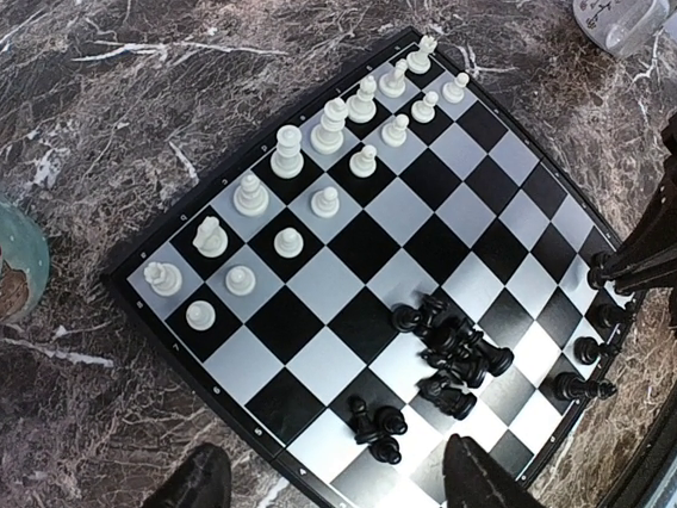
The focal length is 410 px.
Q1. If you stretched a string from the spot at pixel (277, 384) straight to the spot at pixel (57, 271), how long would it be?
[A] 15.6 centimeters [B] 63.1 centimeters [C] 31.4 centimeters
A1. A

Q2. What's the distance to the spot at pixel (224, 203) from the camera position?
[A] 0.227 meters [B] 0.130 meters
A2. A

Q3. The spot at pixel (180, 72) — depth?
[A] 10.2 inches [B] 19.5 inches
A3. A

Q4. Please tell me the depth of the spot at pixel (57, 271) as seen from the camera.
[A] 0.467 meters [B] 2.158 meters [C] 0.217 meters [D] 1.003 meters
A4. C

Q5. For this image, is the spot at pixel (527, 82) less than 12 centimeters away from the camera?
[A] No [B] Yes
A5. A

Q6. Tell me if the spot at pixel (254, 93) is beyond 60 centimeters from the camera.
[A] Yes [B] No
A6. B

